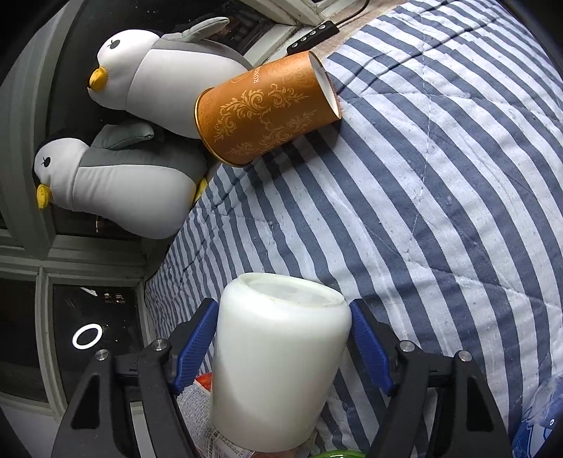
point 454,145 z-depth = 3.2 in.
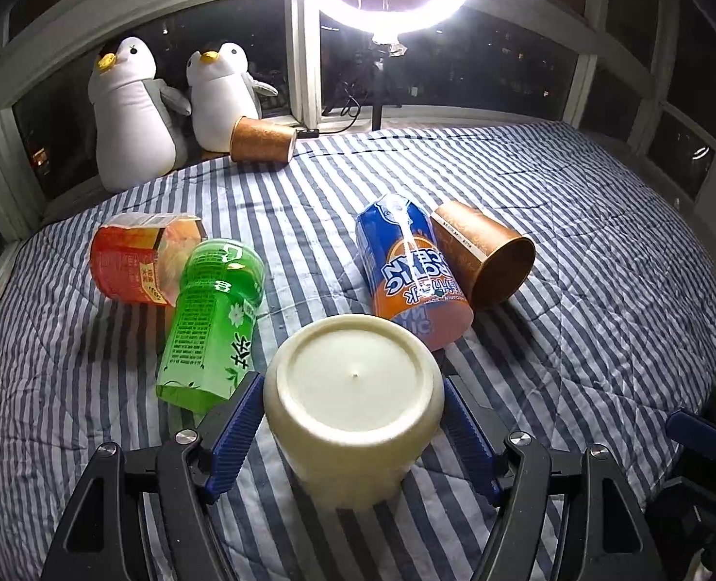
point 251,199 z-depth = 13.7 in.
